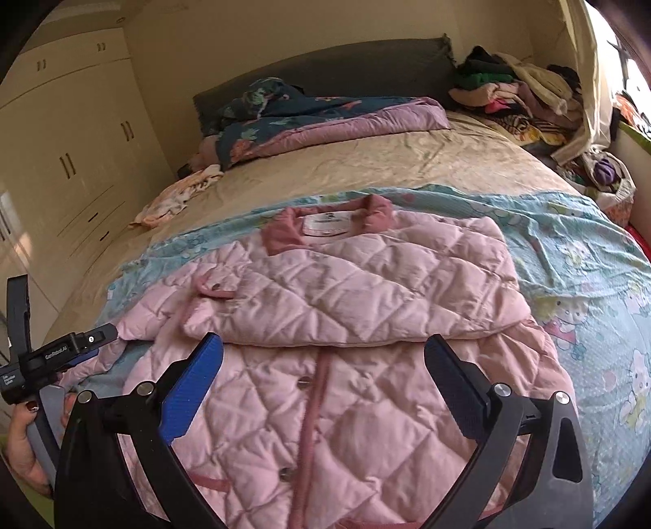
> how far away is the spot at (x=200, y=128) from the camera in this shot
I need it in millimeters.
about 1956 millimeters
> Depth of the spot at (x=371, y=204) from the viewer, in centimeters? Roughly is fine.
about 44 centimeters
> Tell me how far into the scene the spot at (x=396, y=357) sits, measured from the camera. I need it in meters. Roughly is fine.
about 0.22 meters
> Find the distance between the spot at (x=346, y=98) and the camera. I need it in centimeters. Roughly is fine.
about 113 centimeters
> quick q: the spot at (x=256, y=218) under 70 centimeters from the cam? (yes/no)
yes
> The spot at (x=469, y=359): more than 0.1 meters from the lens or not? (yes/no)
yes
